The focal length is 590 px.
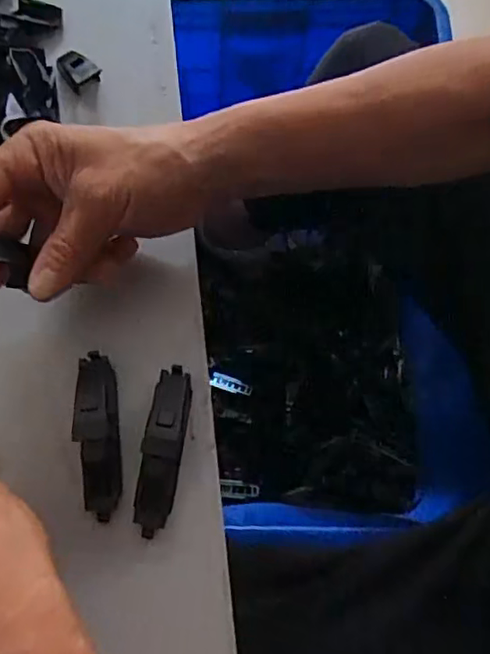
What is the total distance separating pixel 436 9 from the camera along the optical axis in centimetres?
66.3

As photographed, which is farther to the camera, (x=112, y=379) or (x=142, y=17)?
(x=142, y=17)

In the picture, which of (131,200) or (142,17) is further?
(142,17)

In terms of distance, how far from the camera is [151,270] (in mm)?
329

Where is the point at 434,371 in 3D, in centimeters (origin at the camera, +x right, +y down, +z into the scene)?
(21.2, 4.6, 69.7)

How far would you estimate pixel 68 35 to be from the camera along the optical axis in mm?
359

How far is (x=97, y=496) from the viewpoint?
0.294 metres

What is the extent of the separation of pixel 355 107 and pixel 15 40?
0.224 m

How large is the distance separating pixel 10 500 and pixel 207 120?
187 mm

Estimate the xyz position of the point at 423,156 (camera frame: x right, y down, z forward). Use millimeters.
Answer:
(96, -94, 326)

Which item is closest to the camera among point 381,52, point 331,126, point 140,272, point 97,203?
point 97,203

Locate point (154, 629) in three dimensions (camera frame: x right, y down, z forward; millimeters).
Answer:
(-45, 143, 292)

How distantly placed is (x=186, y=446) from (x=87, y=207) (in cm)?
13.2

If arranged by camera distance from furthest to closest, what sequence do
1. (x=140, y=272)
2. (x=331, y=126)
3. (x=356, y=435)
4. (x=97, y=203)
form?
(x=356, y=435)
(x=140, y=272)
(x=331, y=126)
(x=97, y=203)

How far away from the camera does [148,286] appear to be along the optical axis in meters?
0.328

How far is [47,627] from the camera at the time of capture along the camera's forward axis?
20.4 centimetres

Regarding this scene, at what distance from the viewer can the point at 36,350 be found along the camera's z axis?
12.40 inches

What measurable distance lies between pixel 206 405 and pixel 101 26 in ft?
0.813

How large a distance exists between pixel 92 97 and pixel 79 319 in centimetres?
14.6

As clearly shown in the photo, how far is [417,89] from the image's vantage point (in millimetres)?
296

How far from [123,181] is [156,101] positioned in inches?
5.14

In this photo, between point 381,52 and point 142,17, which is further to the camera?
point 381,52

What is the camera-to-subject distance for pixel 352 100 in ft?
0.964
